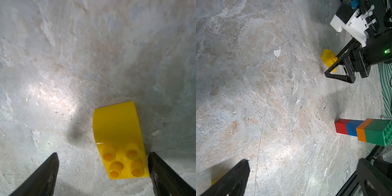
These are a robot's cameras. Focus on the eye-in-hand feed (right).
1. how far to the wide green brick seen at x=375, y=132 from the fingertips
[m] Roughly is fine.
0.22
